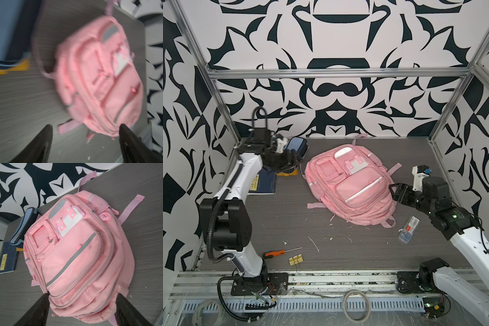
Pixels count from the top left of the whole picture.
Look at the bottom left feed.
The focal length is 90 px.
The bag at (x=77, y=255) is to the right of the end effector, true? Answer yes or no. no
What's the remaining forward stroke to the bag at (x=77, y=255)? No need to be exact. around 0.13 m
